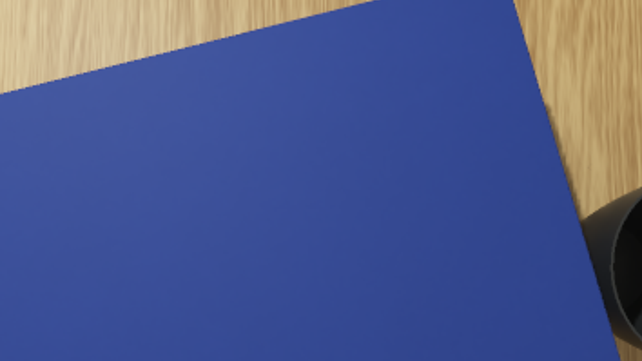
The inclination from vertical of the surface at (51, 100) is 90°.
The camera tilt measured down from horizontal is 83°.
